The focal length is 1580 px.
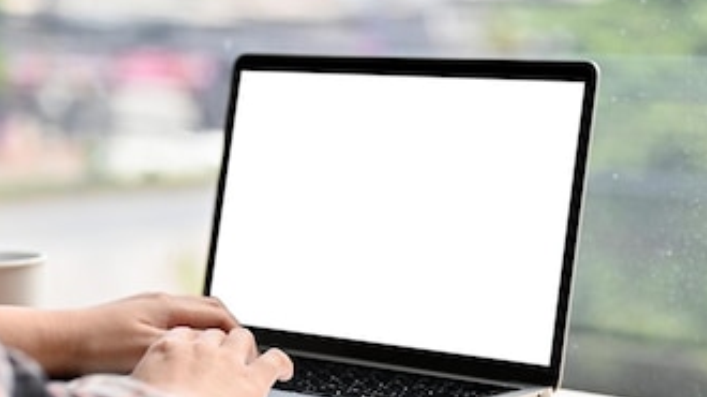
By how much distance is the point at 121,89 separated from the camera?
6.01 feet

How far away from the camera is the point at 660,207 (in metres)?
1.52

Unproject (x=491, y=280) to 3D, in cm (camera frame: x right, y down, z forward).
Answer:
(11, 6, 125)

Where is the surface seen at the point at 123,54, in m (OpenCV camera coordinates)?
(-0.27, -0.17, 1.83)

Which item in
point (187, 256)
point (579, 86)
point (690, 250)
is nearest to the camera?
point (579, 86)

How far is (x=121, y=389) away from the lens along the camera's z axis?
0.89 m

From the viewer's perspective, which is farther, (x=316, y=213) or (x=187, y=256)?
(x=187, y=256)

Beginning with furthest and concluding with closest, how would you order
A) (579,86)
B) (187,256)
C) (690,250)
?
(187,256), (690,250), (579,86)

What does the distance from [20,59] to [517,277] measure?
0.86 meters

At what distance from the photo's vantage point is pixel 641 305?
1.54m

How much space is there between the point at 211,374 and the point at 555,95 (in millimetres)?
402

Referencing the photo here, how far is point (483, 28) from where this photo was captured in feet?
5.29

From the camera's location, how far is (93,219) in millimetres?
1870

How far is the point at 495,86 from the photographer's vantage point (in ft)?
4.24

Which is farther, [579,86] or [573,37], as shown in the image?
[573,37]

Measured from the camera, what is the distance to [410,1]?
1658 mm

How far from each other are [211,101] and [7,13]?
0.99ft

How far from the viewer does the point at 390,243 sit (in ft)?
4.29

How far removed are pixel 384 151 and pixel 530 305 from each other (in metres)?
0.19

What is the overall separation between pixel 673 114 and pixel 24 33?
80cm

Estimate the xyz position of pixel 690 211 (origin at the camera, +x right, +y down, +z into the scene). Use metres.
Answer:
(0.32, 0.01, 1.50)

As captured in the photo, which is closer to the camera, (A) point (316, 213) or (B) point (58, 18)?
(A) point (316, 213)

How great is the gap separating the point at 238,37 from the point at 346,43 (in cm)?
14
